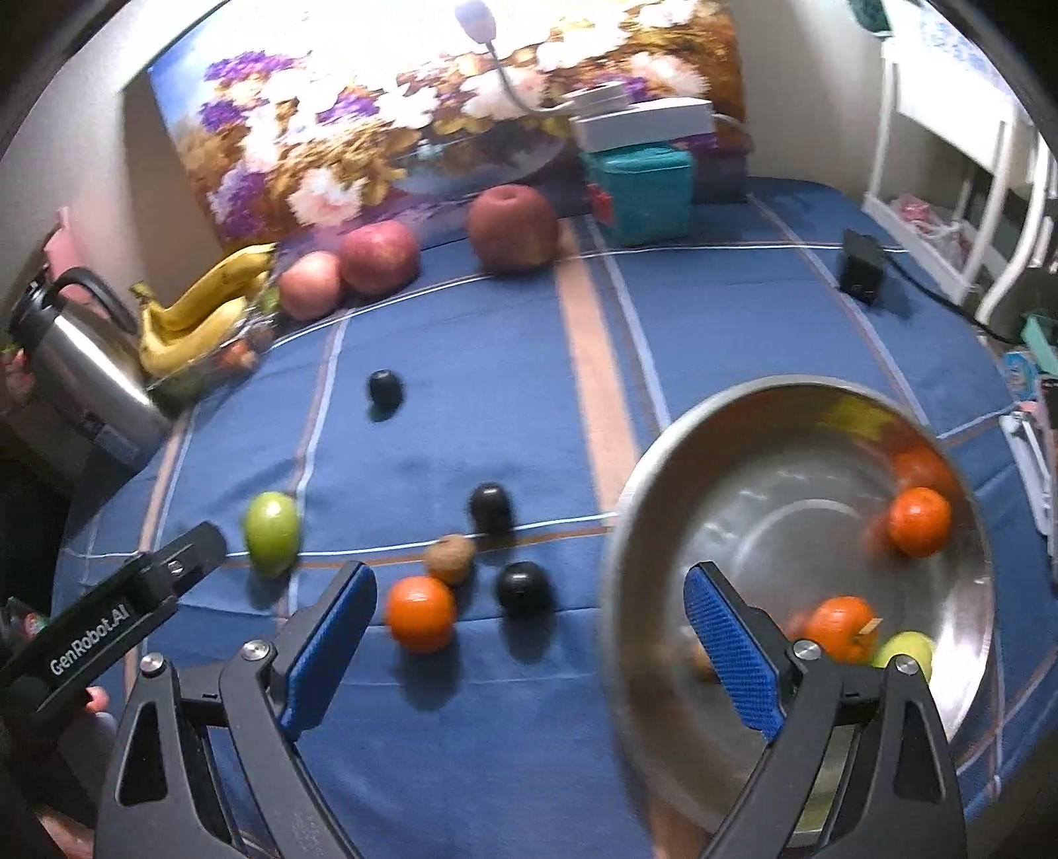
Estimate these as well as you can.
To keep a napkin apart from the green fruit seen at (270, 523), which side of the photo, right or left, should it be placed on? right
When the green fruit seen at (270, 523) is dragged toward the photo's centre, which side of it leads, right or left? right
